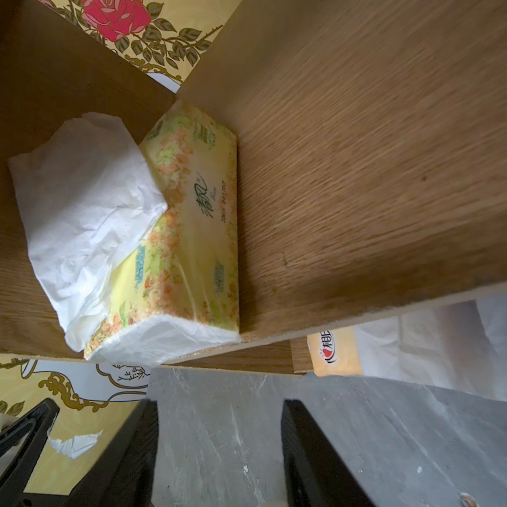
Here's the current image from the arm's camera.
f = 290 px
Q: Which horizontal direction does the white tissue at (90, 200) take toward the yellow floral tissue pack in this image, right or left?
A: right
Q: On the screen, to get to the white tissue, which vertical direction does the yellow floral tissue pack need to take?
A: up
